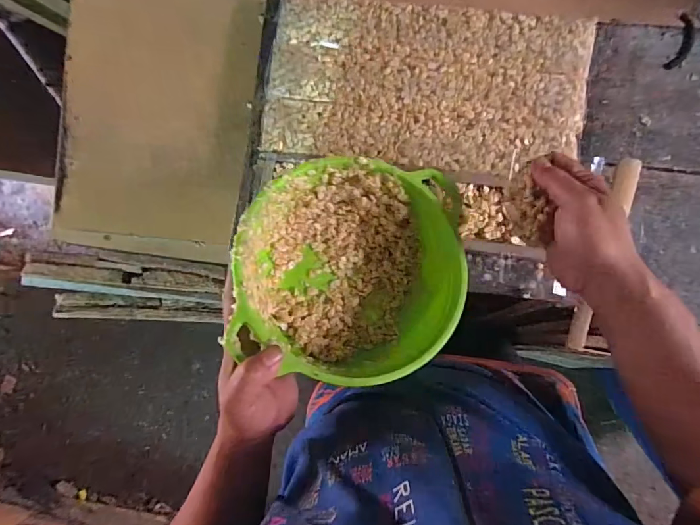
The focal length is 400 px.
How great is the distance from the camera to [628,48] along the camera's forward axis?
1.590 ft

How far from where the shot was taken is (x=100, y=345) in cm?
144.9

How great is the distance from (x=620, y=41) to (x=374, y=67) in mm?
310

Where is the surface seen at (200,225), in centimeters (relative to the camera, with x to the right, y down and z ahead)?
(-20.9, -5.1, 56.4)

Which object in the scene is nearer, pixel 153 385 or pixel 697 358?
pixel 697 358

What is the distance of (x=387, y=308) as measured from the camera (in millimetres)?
436

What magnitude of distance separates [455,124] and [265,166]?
0.23 meters

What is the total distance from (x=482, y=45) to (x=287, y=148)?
0.849 feet

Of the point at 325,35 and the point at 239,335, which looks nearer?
the point at 239,335

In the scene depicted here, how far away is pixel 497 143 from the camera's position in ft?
1.50

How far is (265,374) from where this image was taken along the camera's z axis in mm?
309

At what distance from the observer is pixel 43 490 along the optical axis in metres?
1.50

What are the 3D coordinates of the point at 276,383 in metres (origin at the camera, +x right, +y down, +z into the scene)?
(-0.068, 0.113, 0.375)

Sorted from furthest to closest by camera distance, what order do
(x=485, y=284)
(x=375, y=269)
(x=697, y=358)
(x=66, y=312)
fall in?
(x=66, y=312)
(x=485, y=284)
(x=375, y=269)
(x=697, y=358)

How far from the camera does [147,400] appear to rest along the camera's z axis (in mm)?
1512

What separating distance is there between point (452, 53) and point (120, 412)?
64.71 inches

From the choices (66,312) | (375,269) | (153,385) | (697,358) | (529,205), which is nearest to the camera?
(697,358)

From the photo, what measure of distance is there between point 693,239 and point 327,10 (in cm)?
51.7

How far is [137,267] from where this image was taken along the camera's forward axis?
0.58 meters

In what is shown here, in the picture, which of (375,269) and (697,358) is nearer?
(697,358)

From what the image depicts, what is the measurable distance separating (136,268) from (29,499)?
1.54m

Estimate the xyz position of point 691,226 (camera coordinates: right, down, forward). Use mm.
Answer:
(410, -43, 470)

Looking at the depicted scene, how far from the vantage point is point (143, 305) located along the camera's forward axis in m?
0.61
